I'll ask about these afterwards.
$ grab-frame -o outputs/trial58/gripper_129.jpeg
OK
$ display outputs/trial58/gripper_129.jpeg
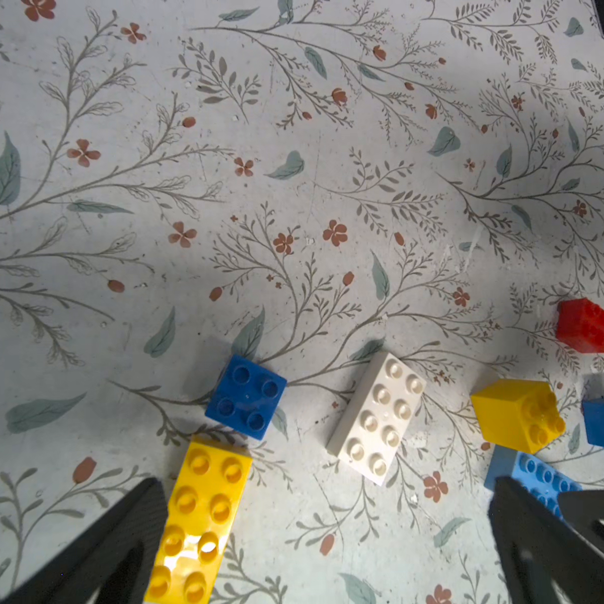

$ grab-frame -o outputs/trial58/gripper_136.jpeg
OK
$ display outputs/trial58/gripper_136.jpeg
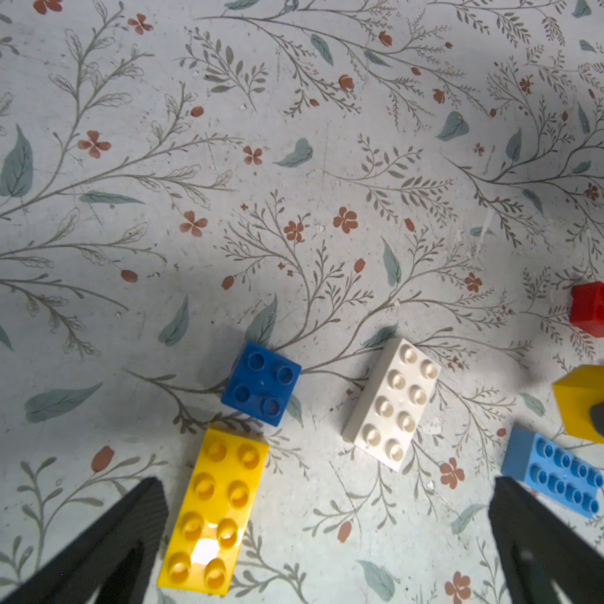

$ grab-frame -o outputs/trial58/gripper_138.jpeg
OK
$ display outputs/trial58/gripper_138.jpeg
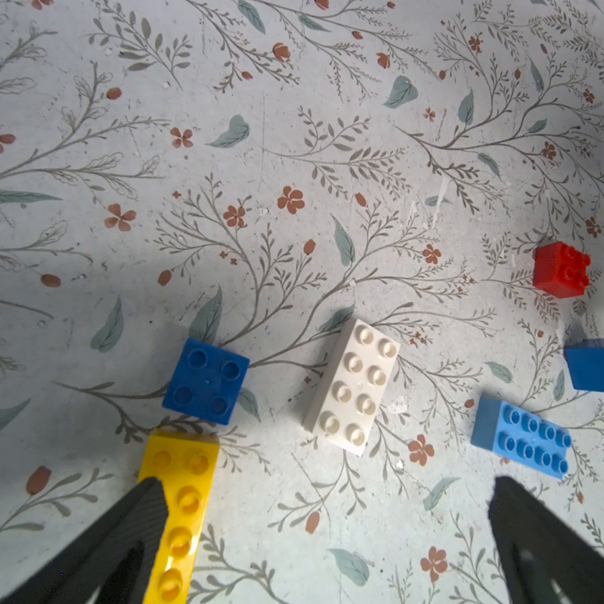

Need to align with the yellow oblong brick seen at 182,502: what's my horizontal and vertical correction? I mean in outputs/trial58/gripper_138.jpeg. 6.2 cm left, 5.3 cm down
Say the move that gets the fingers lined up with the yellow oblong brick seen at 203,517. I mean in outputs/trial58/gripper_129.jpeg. 5.8 cm left, 7.0 cm down
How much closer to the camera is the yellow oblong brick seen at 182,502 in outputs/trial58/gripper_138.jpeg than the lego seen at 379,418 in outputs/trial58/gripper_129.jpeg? 4.5 cm
